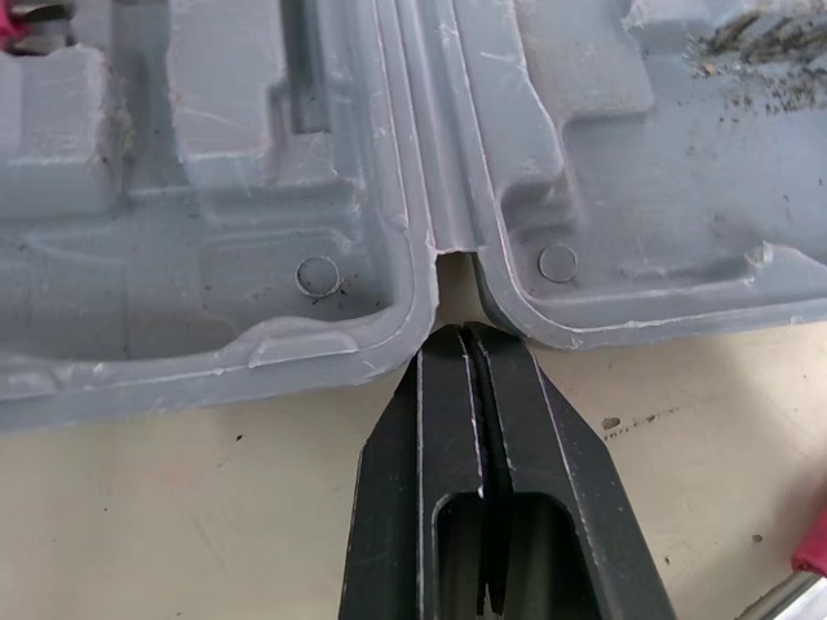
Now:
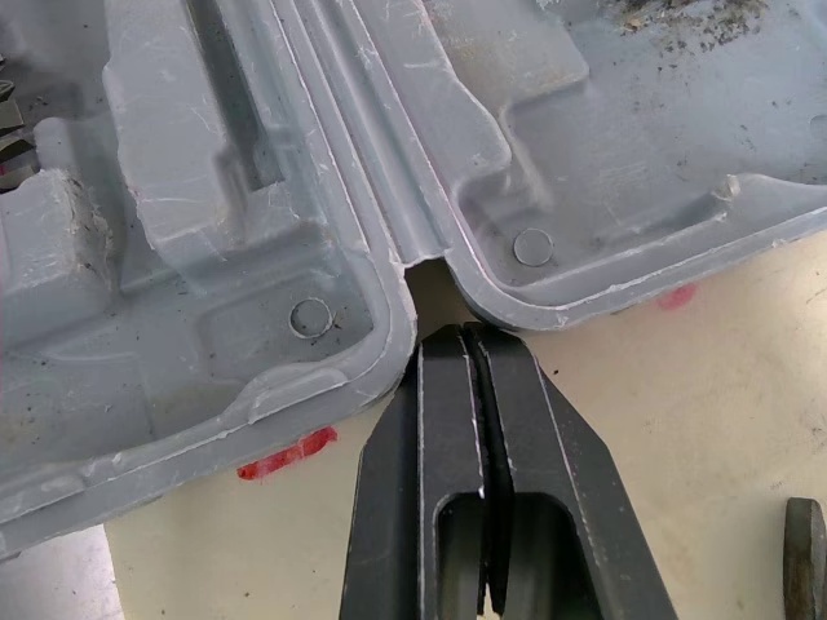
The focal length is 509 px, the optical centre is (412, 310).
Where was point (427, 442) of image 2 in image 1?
on the gripper
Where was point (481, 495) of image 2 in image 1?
on the gripper
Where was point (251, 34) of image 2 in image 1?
out of view
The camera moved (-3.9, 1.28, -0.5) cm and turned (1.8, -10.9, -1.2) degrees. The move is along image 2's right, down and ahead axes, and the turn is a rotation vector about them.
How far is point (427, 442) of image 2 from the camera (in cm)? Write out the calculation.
In image 1: it moves with the camera, so can't triangulate
Depth ~ 6.3 cm
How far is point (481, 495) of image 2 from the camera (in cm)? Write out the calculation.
In image 1: it moves with the camera, so can't triangulate
Depth ~ 5.8 cm
